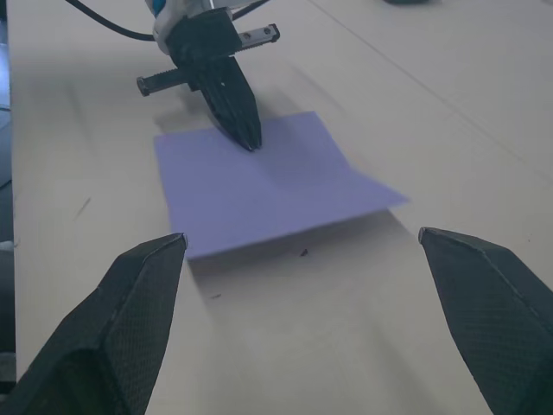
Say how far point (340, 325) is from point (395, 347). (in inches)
Estimated: 1.2 inches.
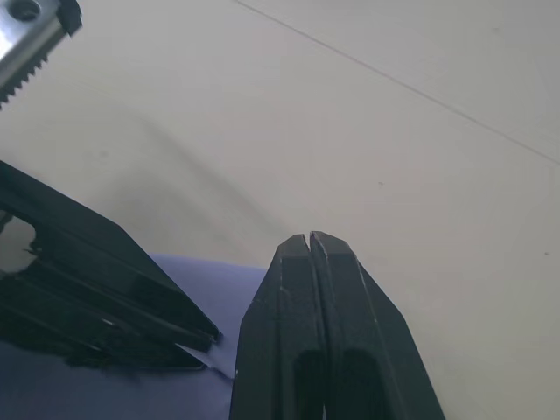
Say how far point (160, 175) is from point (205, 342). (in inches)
Estimated: 3.6 inches.
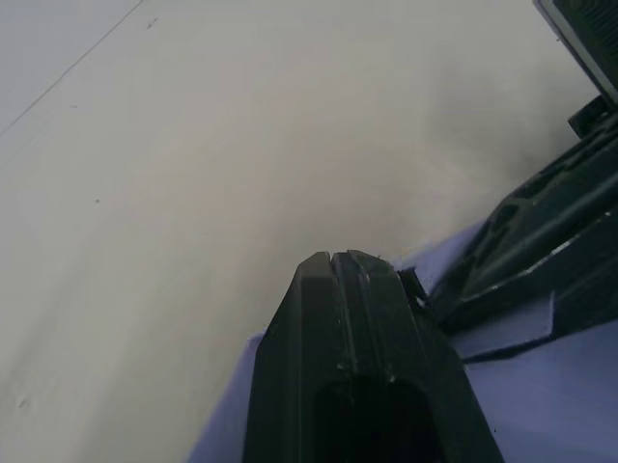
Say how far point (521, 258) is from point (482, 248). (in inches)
Estimated: 0.3 inches.
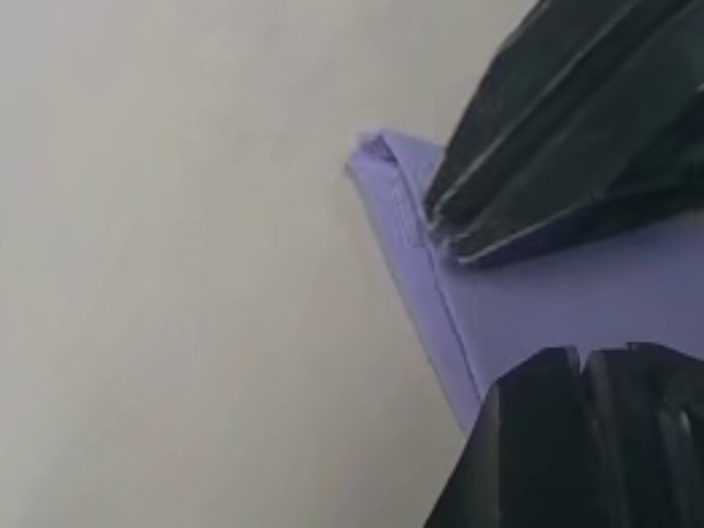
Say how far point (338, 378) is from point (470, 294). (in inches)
Estimated: 0.6 inches.
